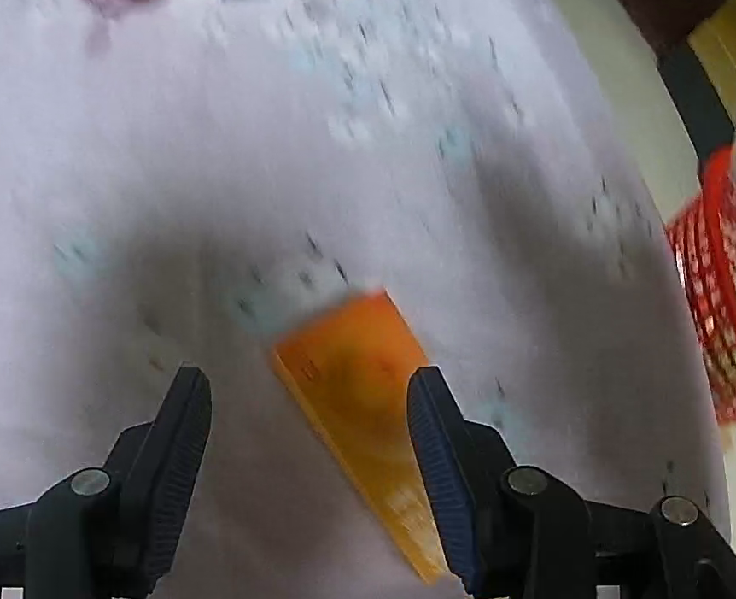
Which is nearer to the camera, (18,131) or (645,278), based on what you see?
(18,131)

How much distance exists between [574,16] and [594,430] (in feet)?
6.716

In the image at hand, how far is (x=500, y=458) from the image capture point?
0.287ft

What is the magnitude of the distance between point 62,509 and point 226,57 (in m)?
0.240

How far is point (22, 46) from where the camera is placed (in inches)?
8.31

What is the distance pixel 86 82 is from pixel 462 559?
0.254m

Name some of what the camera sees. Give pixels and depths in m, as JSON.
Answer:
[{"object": "flat orange cardboard box", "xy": [365, 402], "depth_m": 0.176}]

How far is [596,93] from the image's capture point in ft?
1.029

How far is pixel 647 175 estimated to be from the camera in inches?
58.92

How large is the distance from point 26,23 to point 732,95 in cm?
205.3

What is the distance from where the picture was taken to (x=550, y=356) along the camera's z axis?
22.6 cm

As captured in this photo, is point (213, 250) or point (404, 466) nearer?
point (404, 466)

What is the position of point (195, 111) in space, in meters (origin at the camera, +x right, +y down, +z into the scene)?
(-0.080, -0.088, 0.226)

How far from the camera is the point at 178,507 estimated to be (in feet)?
0.260

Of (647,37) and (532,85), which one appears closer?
(532,85)

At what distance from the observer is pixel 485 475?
0.272ft

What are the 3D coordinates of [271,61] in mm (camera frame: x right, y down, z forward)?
(-48, -123, 249)

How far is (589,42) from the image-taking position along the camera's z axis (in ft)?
5.570
